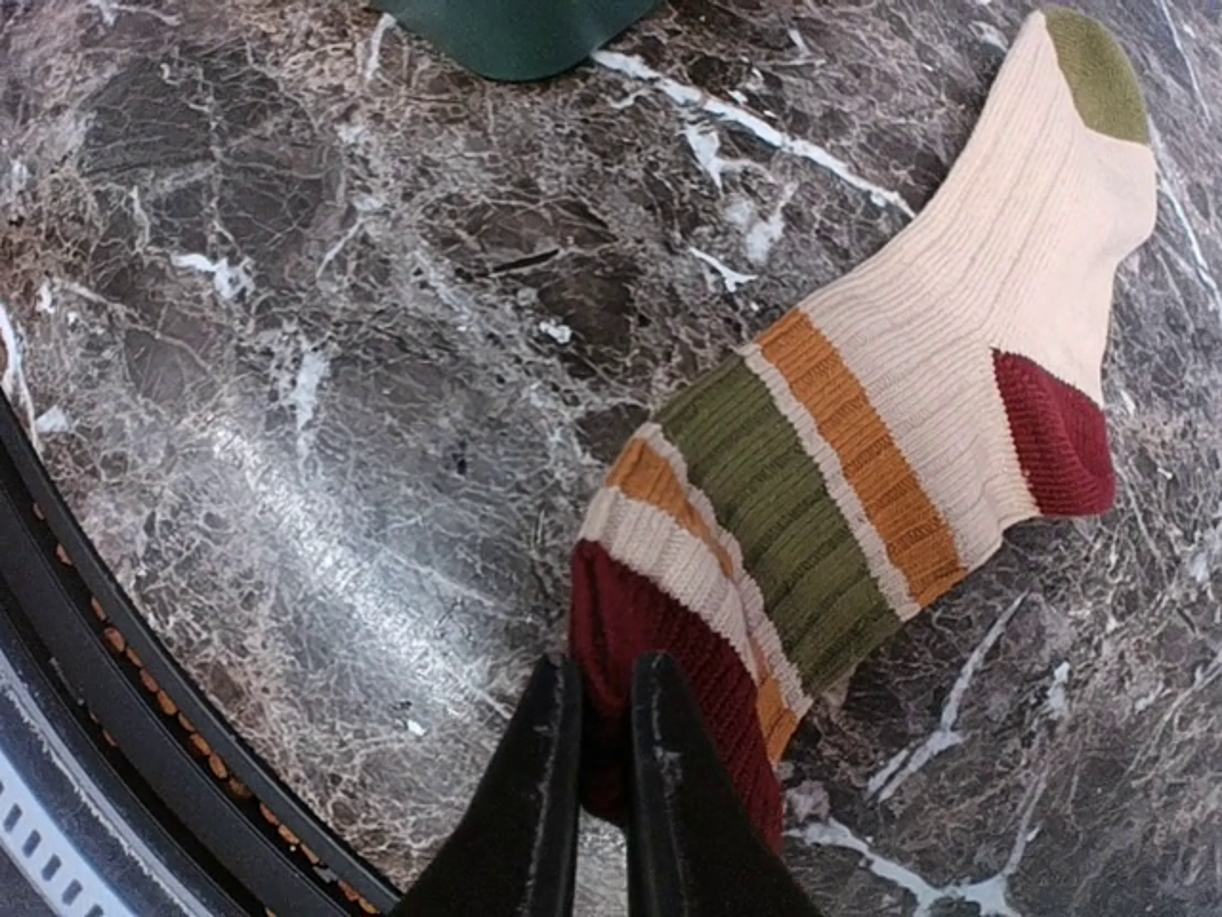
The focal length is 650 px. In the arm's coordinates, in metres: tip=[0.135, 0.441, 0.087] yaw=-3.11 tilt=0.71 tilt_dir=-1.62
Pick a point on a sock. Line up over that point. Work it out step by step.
Sock: pixel (854, 463)
Going straight down, the gripper lands at: (582, 618)
Offset right in the image ≈ 0.064 m
Offset up in the image ≈ 0.035 m
Image right, in the arm's axes = (cos(yaw), sin(yaw)) = (cos(-3.11), sin(-3.11)) = (-1.000, -0.032)
Image up, in the arm's axes = (-sin(yaw), cos(yaw)) = (0.032, -1.000)
Move = offset right × image right + offset up × image up = 0.064 × (-1.000, -0.032) + 0.035 × (0.032, -1.000) = (-0.063, -0.037) m
Goal = tip + move = (0.135, 0.441) + (-0.063, -0.037) = (0.072, 0.404) m
Length of the move = √((-0.063)² + (-0.037)²) = 0.073 m
Lined up before moving (within 0.02 m)? 0.073 ≥ 0.02, so no
